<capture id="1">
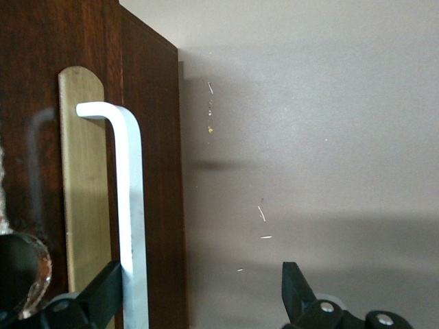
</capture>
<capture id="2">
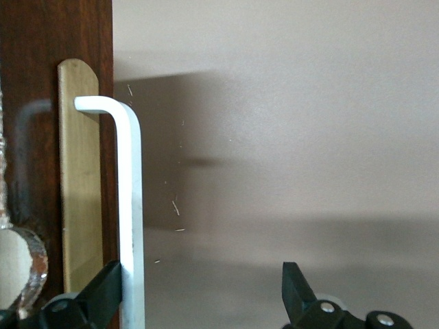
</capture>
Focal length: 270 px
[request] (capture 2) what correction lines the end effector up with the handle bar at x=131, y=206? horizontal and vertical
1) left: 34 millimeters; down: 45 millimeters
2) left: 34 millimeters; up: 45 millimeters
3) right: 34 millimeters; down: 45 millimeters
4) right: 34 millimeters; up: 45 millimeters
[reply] 2) left: 34 millimeters; up: 45 millimeters
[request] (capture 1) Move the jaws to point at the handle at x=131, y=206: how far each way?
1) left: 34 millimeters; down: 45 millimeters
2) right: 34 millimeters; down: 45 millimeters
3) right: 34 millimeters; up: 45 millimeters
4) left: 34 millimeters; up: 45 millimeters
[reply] 4) left: 34 millimeters; up: 45 millimeters
